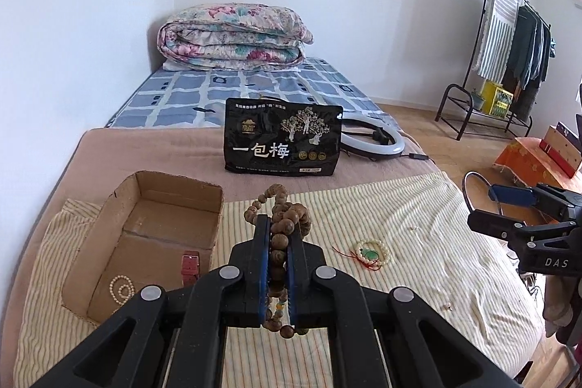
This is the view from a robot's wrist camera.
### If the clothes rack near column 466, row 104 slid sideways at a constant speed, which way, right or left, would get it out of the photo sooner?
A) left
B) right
B)

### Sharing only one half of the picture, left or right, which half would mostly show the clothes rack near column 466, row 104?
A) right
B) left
A)

